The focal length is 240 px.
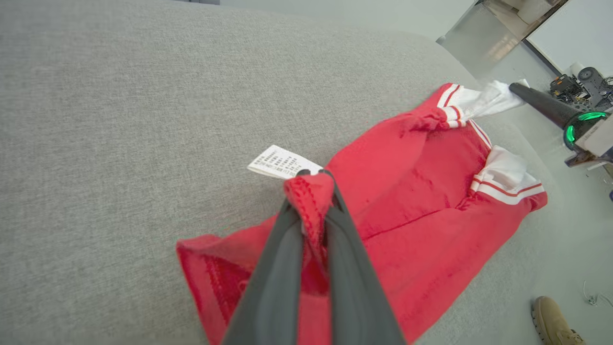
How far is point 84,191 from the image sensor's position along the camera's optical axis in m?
0.134

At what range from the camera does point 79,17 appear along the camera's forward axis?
0.200 metres

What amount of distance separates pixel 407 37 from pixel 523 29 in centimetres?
457.9

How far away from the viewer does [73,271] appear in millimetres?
116

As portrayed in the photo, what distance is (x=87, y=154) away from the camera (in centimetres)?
14.4

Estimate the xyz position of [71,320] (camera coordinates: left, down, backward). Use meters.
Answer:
(0.116, 0.078, -0.107)

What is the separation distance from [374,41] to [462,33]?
272.6 centimetres

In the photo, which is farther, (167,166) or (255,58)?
(255,58)

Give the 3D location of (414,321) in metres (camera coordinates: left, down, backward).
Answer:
(-0.083, 0.121, -0.174)

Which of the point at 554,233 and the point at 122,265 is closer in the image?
the point at 122,265

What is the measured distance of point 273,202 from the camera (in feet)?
0.570

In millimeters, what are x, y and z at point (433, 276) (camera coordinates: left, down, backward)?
(-111, 98, -200)

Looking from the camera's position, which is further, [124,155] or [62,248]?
[124,155]

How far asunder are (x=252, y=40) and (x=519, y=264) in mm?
417

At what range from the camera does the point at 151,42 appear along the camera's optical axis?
21.0cm

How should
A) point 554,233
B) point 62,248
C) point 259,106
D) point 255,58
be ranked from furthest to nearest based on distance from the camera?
point 554,233 → point 255,58 → point 259,106 → point 62,248

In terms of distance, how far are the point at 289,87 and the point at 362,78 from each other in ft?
0.378

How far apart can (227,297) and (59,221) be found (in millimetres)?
103

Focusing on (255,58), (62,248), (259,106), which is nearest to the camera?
(62,248)

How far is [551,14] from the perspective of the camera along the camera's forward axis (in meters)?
2.971

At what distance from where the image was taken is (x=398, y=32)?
48.4 cm

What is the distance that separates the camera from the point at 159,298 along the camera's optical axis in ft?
0.410

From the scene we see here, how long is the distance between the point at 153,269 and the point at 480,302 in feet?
0.933
